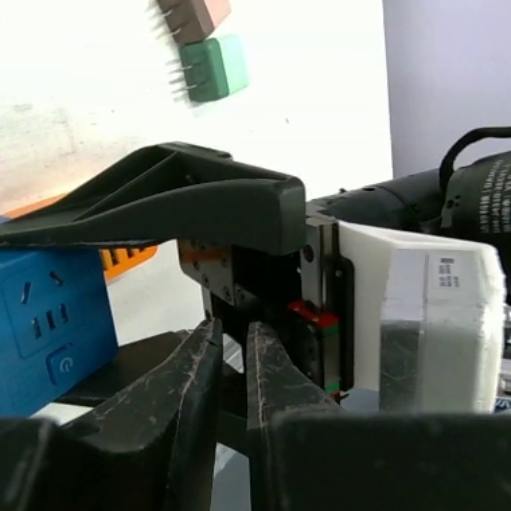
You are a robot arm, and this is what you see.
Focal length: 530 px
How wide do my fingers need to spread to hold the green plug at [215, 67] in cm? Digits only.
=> 4.5
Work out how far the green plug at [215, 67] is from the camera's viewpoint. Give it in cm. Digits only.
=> 36.8
